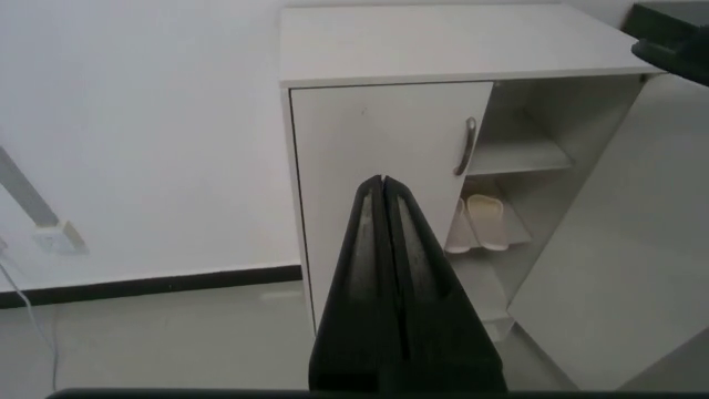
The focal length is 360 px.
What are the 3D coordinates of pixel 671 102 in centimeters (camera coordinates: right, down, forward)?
(43.7, -13.8, 50.3)

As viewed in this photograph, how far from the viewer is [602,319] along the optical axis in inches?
27.81

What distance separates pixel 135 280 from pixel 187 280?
14.3 centimetres

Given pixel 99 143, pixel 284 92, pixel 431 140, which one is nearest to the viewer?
pixel 284 92

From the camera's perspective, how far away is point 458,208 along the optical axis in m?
0.87

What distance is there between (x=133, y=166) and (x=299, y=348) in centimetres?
62.8

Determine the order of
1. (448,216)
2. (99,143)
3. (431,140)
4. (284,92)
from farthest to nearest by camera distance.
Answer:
(99,143) > (448,216) > (431,140) > (284,92)

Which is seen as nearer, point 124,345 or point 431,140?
point 431,140

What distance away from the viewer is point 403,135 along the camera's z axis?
1.595ft

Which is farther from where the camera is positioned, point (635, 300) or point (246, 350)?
point (246, 350)

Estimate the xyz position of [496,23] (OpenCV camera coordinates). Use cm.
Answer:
(21.9, -27.7, 56.4)

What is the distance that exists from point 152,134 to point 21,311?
0.79 m

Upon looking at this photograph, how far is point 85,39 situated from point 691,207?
99.2 centimetres

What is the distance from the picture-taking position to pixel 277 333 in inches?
41.11

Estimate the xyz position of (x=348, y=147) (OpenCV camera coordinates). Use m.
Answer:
(-0.009, -0.072, 0.482)

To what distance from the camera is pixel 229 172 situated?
85.1 centimetres

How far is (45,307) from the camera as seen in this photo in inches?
42.34

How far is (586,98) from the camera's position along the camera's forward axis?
652 millimetres

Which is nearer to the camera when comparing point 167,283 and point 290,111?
point 290,111

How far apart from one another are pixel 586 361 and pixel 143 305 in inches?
46.02

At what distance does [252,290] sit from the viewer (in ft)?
3.70

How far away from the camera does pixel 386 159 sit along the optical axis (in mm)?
508

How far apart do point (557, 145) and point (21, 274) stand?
137.6cm
